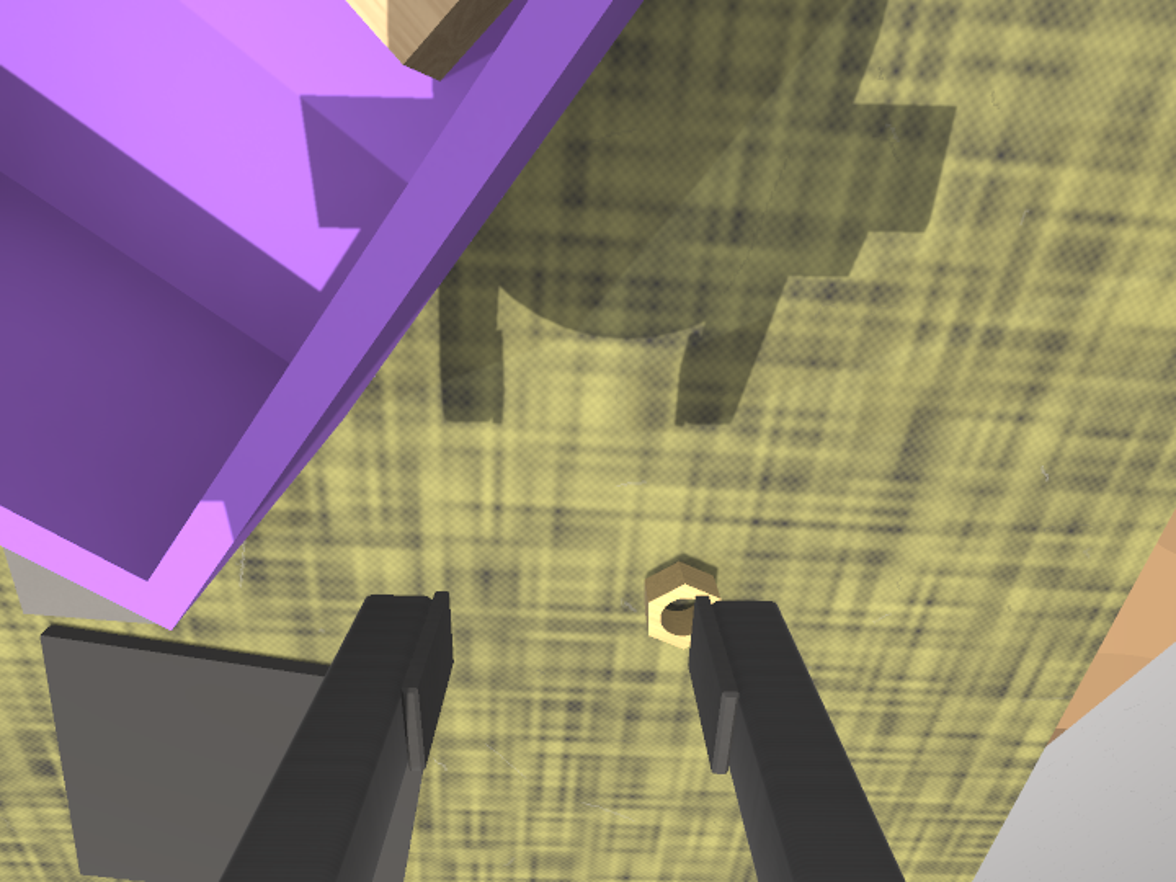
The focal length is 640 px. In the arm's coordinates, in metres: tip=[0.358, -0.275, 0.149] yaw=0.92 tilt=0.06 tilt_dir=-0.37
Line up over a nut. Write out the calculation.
Nut: at (673, 588)
Where the gripper would land: (571, 463)
Error right in the picture: about 0.026 m
Error up in the picture: about -0.031 m
Picture right, in the arm's axes = (cos(yaw), sin(yaw)) = (cos(0.92), sin(0.92)) = (0.606, 0.796)
Picture up, in the arm's axes = (-sin(yaw), cos(yaw)) = (-0.796, 0.606)
Move = error right * picture right + error up * picture up = 0.026 * (0.606, 0.796) + (-0.031) * (-0.796, 0.606) = (0.040, 0.002) m
Target = tip + move = (0.358, -0.275) + (0.040, 0.002) = (0.398, -0.273) m
Distance to move = sqrt(0.040^2 + 0.002^2) = 0.040 m
Lined up before the move (within 0.02 m)? 0.040 >= 0.02, so no
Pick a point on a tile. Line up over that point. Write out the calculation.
Tile: at (178, 752)
Where the gripper would land: (571, 463)
Error right in the picture: about -0.119 m
Error up in the picture: about -0.099 m
Picture right, in the arm's axes = (cos(yaw), sin(yaw)) = (cos(0.92), sin(0.92)) = (0.606, 0.796)
Picture up, in the arm's axes = (-sin(yaw), cos(yaw)) = (-0.796, 0.606)
Move = error right * picture right + error up * picture up = -0.119 * (0.606, 0.796) + (-0.099) * (-0.796, 0.606) = (0.007, -0.155) m
Target = tip + move = (0.358, -0.275) + (0.007, -0.155) = (0.365, -0.430) m
Distance to move = sqrt(0.007^2 + (-0.155)^2) = 0.155 m
Lined up before the move (within 0.02 m)? 0.155 >= 0.02, so no
